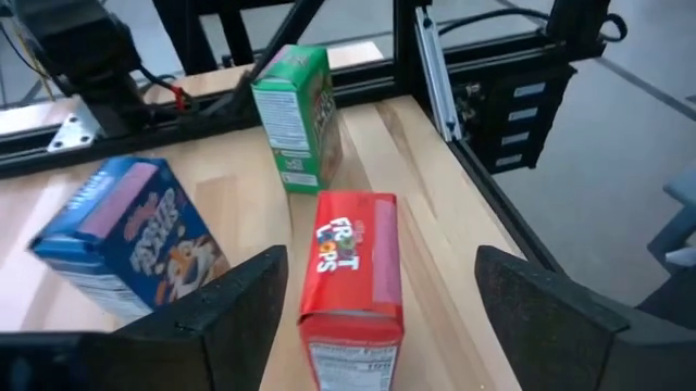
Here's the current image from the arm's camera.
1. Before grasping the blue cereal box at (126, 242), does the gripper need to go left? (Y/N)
Y
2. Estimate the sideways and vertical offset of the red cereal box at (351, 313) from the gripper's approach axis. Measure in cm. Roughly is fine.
In the gripper's own frame, pointing the fingers straight at the red cereal box at (351, 313) calls for a shift of 1 cm to the left and 3 cm down.
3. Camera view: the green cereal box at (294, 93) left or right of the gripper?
I'm going with left.
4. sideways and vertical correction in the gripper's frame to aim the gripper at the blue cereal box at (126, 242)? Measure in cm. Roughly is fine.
To line the gripper up with the blue cereal box at (126, 242) in its own frame, it should move 13 cm to the left and 3 cm down.
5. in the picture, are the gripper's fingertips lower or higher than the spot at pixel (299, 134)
The gripper's fingertips are lower in the picture.
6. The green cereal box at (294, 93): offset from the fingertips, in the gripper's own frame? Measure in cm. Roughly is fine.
You'd move 5 cm to the left, 4 cm up and 18 cm forward.
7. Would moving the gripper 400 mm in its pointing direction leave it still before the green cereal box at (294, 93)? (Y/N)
N
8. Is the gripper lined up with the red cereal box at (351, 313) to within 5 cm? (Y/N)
Y
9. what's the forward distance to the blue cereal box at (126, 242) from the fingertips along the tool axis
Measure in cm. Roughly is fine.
Roughly 7 cm.
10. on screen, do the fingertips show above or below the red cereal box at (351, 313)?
In the image, the fingertips are above the red cereal box at (351, 313).
